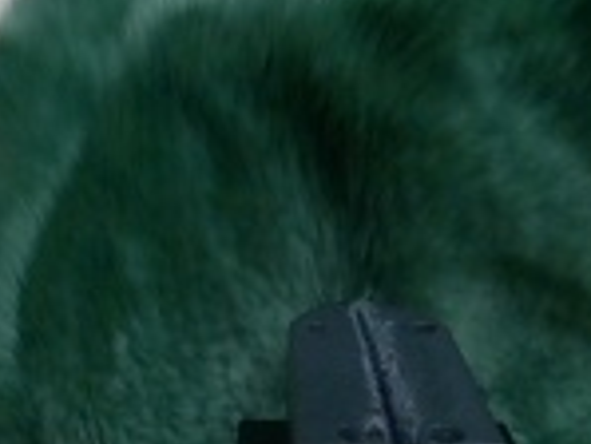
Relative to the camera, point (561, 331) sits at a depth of 11.3cm.
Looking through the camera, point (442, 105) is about 11.0cm away.
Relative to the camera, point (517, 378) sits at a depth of 10.0cm.
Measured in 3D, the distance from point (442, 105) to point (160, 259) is 4.2cm.
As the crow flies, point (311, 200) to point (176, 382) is 3.0cm.
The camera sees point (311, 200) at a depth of 11.8cm.
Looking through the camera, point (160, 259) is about 11.8cm away.
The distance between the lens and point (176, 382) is 10.9cm.
